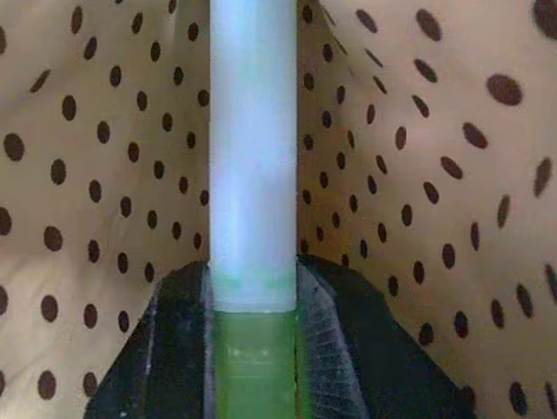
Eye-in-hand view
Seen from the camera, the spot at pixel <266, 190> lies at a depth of 9.3 cm.
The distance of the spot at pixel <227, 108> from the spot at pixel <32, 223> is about 3.8 cm.
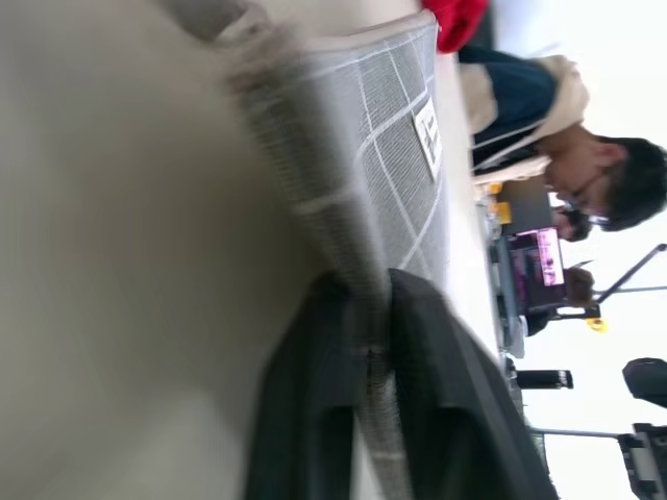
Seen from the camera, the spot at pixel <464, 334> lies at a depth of 7.1 cm.
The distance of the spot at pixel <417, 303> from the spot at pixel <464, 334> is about 1.0 cm.
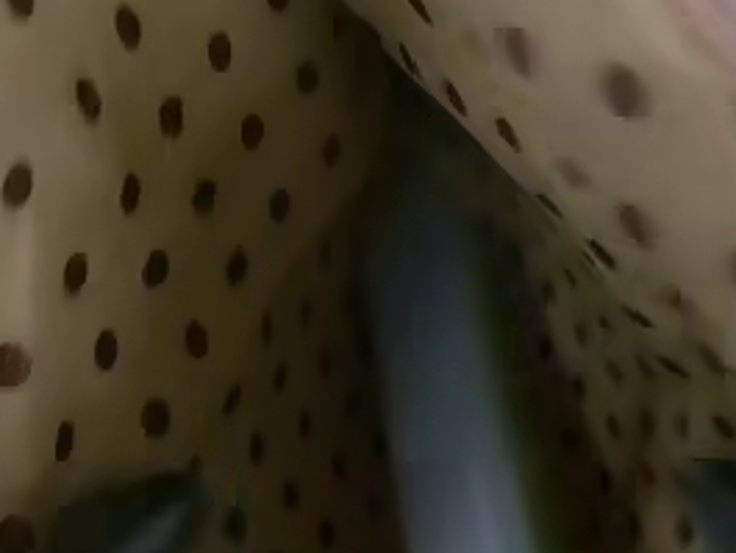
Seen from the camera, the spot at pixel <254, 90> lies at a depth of 10.9 cm.
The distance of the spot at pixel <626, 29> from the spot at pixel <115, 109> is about 4.2 cm.
